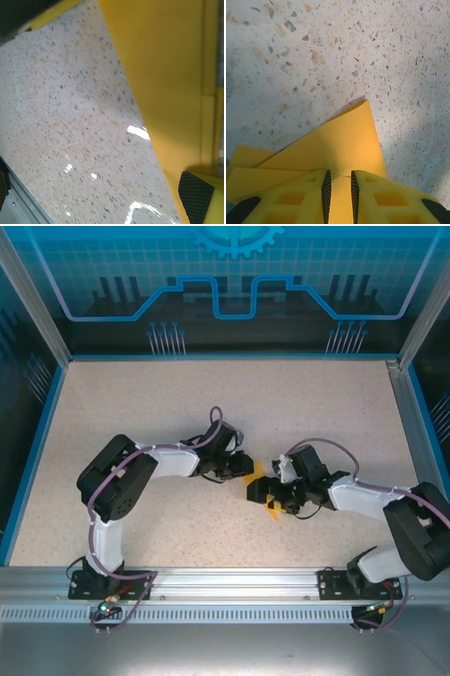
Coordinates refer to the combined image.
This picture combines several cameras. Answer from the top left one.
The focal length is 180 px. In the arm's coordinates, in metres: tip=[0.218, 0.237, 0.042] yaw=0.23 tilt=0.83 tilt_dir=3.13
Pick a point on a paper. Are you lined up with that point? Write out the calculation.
Paper: at (164, 70)
Where the gripper would land if lowered vertically: (134, 156)
Gap right in the picture: about 0.016 m
Gap up in the picture: about 0.055 m
Picture right, in the arm's axes = (cos(yaw), sin(yaw)) = (cos(0.23), sin(0.23)) = (0.974, 0.228)
Picture up, in the arm's axes = (-sin(yaw), cos(yaw)) = (-0.228, 0.974)
Move = gap right * picture right + gap up * picture up = 0.016 * (0.974, 0.228) + 0.055 * (-0.228, 0.974) = (0.003, 0.057) m
Target = tip + move = (0.218, 0.237) + (0.003, 0.057) = (0.221, 0.294) m
Length of the move = sqrt(0.003^2 + 0.057^2) = 0.057 m
Lined up (within 0.02 m)? 0.057 >= 0.02, so no
